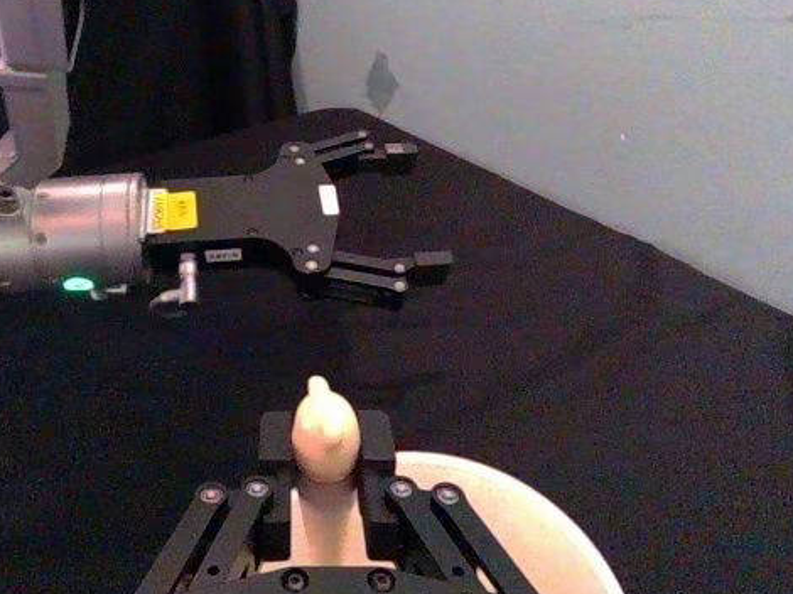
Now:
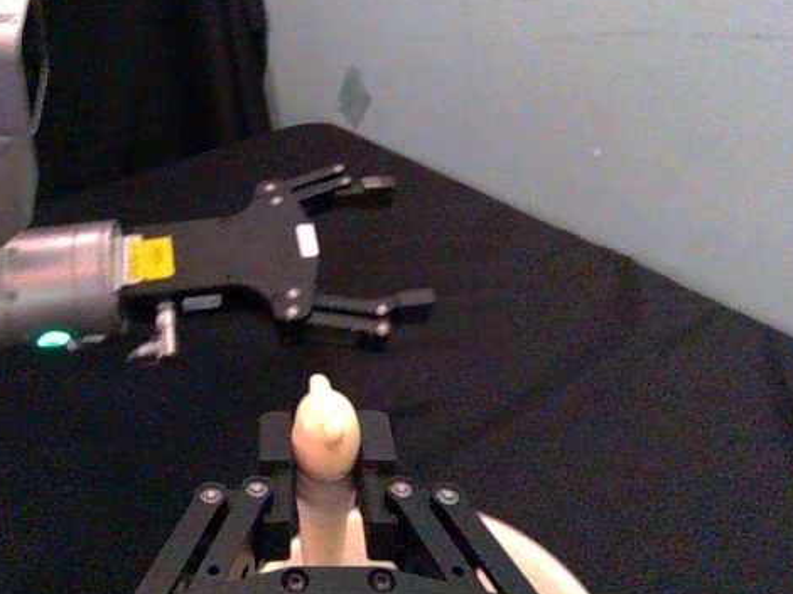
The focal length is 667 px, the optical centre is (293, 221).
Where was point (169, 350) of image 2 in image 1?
[190, 297]
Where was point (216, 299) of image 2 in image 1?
[237, 252]
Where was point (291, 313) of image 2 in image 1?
[310, 267]
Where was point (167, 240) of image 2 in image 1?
[192, 194]
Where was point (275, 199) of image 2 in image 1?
[299, 160]
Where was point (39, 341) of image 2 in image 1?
[65, 284]
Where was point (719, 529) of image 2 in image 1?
[727, 504]
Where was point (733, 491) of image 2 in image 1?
[743, 470]
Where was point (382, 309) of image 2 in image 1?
[399, 268]
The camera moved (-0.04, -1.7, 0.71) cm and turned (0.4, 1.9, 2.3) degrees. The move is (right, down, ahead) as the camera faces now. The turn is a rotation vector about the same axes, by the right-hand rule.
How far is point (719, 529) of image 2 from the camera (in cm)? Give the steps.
Match in image 1: (727, 504)
Lens distortion: small
Corrected for the turn = (727, 504) rotated by (-0.4, -1.9, -2.3) degrees = (708, 487)
Shift in y = 487 - 529 = -42 px
Pixels from centre = 487 - 221 = 266 px
Depth = (focal length * move down - pixels from centre * move ahead) / shift = (667 * (-1.7) - 266 * 0.71) / (-42) = (-1133.9 - 188.86) / (-42) = -1322.76 / (-42) = 31.5 cm
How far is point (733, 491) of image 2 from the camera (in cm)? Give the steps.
Match in image 1: (743, 470)
Lens distortion: small
Corrected for the turn = (743, 470) rotated by (-0.4, -1.9, -2.3) degrees = (722, 452)
Shift in y = 452 - 491 = -39 px
Pixels from centre = 452 - 221 = 231 px
Depth = (focal length * move down - pixels from centre * move ahead) / shift = (667 * (-1.7) - 231 * 0.71) / (-39) = (-1133.9 - 164.01) / (-39) = -1297.91 / (-39) = 33.3 cm
